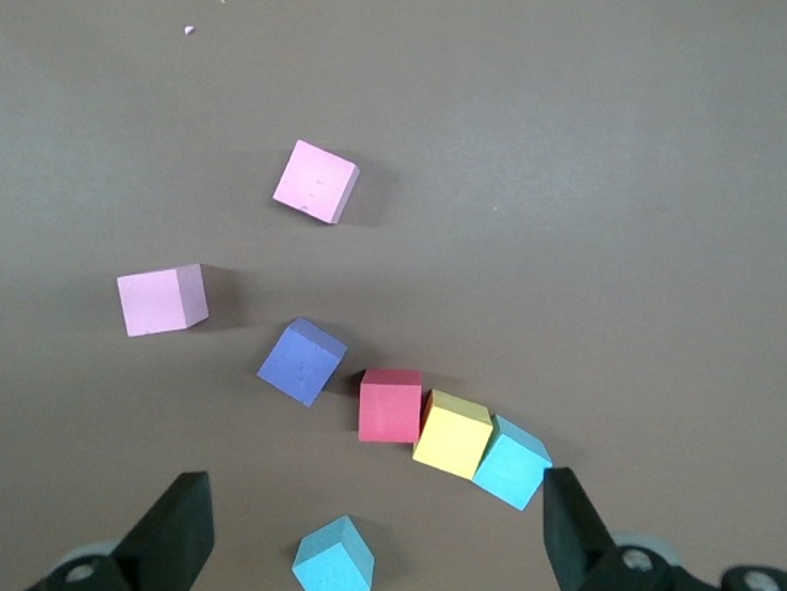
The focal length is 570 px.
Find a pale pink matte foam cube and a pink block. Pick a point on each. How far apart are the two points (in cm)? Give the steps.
Pale pink matte foam cube: at (161, 301), depth ~ 54.5 cm
Pink block: at (316, 181), depth ~ 53.5 cm
Offset in the image plane ~ 19.1 cm
Depth offset = 54.5 - 53.5 = 1.0 cm
Straight-line distance = sqrt(offset in the image plane**2 + depth offset**2) = sqrt(19.1**2 + 1.0**2) = 19.1 cm
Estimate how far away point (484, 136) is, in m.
0.590
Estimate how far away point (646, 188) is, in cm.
59.2
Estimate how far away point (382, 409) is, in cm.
56.0
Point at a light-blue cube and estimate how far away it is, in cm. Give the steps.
Location: (333, 568)
Edges: (302, 584), (366, 547)
Span in pixels = sqrt((366 - 302)**2 + (584 - 547)**2) = 74 px
Real span ~ 7.6 cm
Distance = focal length * real span / span in pixels = 570 * 7.6 / 74 = 58.5 cm
